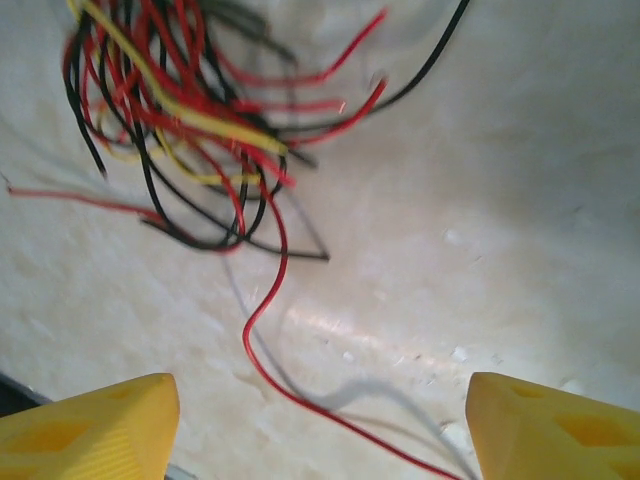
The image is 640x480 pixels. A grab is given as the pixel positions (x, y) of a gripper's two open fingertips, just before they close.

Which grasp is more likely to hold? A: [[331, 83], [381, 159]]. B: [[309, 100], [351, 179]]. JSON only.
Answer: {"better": "A", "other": "slips"}

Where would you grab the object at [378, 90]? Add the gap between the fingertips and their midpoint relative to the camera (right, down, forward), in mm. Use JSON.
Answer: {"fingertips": [[345, 91], [379, 141]], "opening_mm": 28, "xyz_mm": [19, -58, 179]}

